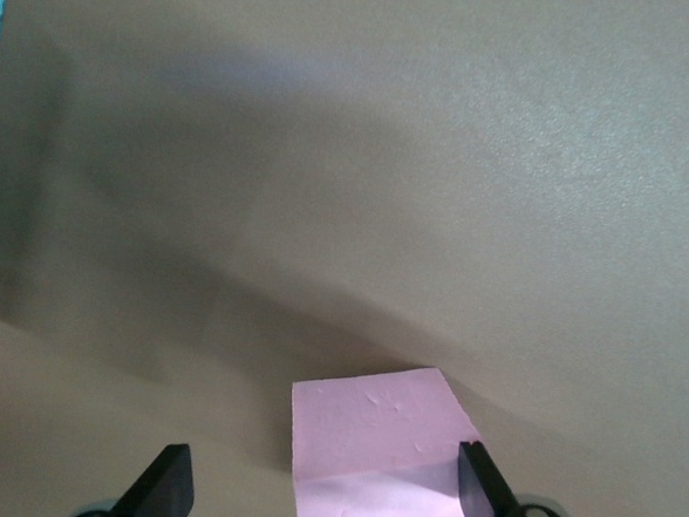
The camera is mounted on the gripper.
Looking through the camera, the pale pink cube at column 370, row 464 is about 143 mm away.
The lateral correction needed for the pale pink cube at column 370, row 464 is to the right.
